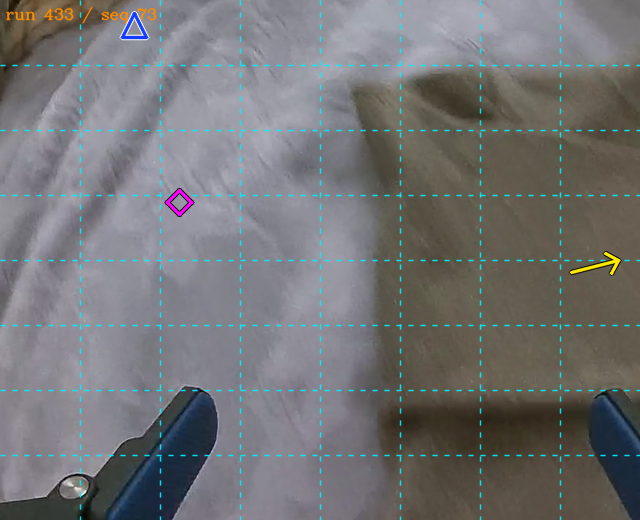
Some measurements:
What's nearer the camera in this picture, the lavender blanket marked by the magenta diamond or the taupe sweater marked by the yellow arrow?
The nearer one is the taupe sweater.
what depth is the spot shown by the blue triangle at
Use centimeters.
Its depth is about 26.9 cm.
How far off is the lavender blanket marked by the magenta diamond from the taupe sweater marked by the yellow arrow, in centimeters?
My estimate is 21.1 cm.
